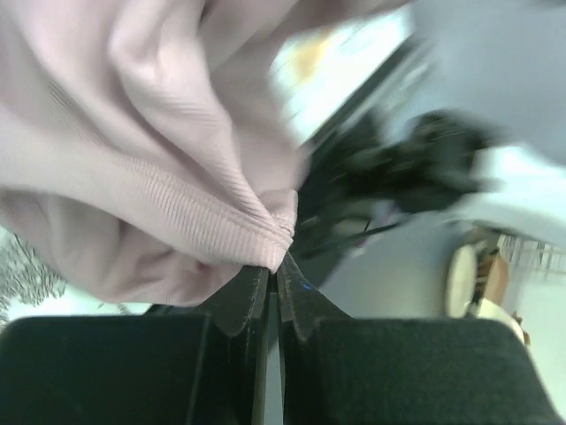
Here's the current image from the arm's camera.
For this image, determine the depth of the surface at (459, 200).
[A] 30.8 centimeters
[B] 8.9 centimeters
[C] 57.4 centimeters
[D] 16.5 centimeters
[A]

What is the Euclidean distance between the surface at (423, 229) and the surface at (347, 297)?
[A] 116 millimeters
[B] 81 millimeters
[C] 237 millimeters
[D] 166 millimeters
[C]

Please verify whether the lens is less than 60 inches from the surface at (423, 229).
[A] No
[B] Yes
[B]

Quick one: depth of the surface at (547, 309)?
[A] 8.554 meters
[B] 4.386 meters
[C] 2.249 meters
[C]

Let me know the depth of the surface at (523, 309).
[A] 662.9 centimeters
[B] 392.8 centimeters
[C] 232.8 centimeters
[C]

